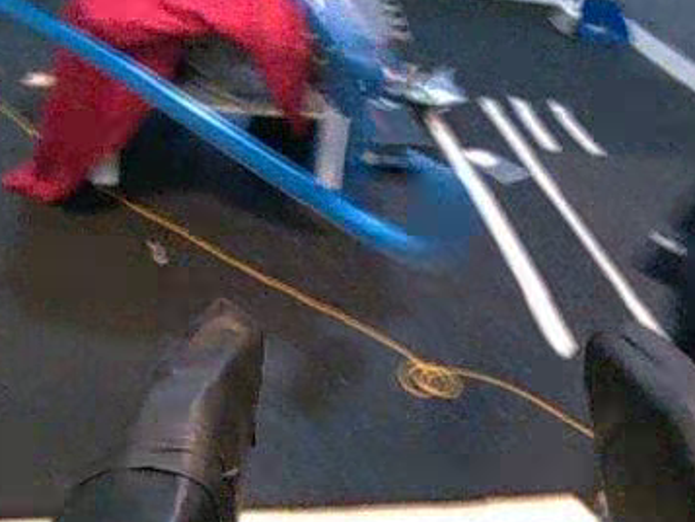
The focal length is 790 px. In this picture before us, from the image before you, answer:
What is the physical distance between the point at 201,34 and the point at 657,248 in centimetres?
86.9

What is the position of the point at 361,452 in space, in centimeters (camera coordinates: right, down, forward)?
(1.9, 26.5, 108.9)

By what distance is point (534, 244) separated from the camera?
1587 mm

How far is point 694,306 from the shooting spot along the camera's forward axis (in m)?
0.56

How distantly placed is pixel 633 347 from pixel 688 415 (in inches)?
0.62

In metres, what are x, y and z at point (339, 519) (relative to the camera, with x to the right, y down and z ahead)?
(-0.010, 0.328, 1.001)

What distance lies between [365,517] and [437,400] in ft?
0.81

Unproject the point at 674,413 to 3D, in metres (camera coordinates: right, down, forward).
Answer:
(0.033, 0.015, 0.079)

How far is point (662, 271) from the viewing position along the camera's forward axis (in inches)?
24.35

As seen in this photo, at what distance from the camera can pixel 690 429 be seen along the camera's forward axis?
77mm

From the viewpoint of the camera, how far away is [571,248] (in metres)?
1.59

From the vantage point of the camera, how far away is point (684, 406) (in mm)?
80

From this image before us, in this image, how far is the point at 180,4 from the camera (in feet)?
4.13

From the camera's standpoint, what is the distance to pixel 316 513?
100.3 cm

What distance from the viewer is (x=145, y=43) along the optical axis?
1253mm
